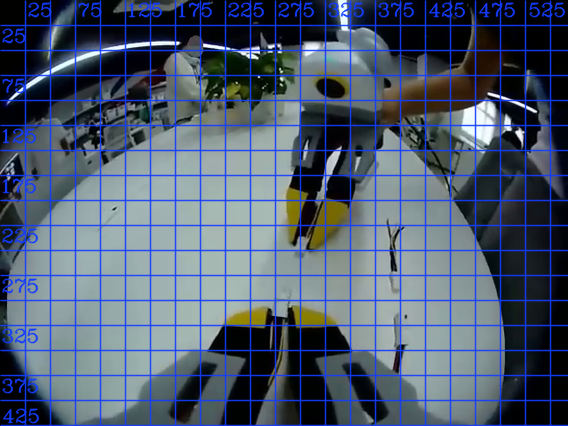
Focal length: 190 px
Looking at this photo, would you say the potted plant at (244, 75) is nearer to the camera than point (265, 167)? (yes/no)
no
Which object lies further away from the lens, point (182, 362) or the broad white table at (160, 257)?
the broad white table at (160, 257)
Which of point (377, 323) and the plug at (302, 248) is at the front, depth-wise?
point (377, 323)
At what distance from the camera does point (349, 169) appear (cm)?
14.9 cm
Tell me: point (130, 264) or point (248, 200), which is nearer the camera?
point (130, 264)
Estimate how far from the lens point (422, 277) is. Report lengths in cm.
13.3 cm
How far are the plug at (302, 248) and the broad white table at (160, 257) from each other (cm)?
14.2 cm
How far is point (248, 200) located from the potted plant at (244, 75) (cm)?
50.6 cm
